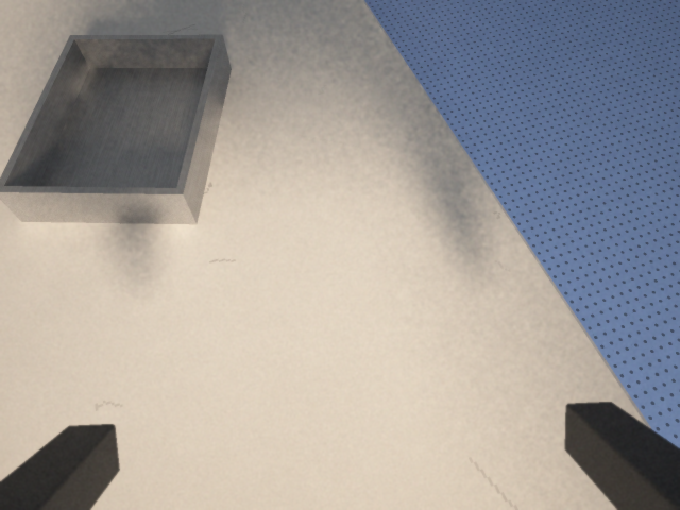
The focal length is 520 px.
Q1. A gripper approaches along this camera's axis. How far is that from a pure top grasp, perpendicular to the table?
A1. approx. 31 deg

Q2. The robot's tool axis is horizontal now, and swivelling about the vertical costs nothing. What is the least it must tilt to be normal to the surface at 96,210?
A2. approx. 0 deg

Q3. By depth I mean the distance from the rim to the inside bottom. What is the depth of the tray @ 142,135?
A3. approx. 0.014 m

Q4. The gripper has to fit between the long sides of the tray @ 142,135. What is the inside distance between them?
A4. approx. 0.058 m

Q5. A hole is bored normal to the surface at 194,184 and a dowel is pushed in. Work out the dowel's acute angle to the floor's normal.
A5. approx. 90 deg

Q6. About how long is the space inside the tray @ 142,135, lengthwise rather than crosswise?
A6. approx. 0.076 m

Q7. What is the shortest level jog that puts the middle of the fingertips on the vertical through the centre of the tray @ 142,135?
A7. approx. 0.146 m

